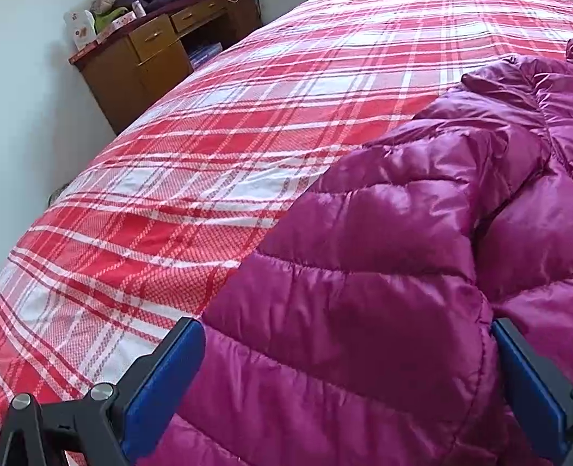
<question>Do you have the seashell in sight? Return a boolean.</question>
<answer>false</answer>
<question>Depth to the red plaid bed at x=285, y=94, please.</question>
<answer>0.354 m</answer>
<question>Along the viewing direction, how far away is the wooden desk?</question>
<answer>1.436 m</answer>
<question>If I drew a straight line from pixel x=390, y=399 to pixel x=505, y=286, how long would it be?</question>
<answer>0.066 m</answer>
